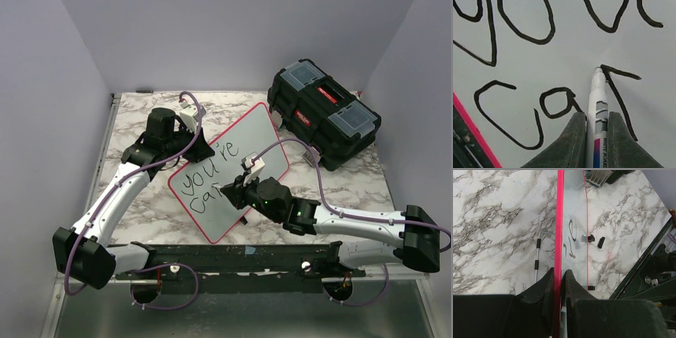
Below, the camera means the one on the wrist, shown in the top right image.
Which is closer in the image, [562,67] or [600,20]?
[600,20]

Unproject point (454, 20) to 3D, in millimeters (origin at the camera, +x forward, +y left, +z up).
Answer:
(195, 65, 38)

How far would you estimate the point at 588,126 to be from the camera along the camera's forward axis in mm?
137

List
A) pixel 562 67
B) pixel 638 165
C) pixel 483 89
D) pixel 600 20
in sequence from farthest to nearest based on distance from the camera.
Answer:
pixel 483 89
pixel 562 67
pixel 600 20
pixel 638 165

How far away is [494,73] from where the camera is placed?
0.683 feet

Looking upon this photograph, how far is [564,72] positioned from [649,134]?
0.232ft

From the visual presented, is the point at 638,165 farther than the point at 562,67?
No

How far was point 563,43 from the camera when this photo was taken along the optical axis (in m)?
0.18

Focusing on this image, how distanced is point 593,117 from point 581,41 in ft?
0.18

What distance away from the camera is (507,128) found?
232 mm

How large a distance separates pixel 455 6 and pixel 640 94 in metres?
0.12

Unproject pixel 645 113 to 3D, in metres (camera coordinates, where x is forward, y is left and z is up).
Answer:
(0.195, -0.052, -0.019)

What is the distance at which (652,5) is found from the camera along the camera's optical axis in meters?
0.16

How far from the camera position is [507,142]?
0.24 metres

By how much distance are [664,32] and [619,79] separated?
0.131ft

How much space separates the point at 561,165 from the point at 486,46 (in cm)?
12.6

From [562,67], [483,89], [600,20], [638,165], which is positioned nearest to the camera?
[638,165]

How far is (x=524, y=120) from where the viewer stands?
22.3 cm

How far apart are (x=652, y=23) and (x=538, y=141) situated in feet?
0.40

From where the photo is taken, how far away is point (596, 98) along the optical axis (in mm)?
156

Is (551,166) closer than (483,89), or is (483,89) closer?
(551,166)

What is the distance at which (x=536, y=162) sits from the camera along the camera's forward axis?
9.3cm

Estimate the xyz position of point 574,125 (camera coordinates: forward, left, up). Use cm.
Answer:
(12.9, -0.5, -1.7)
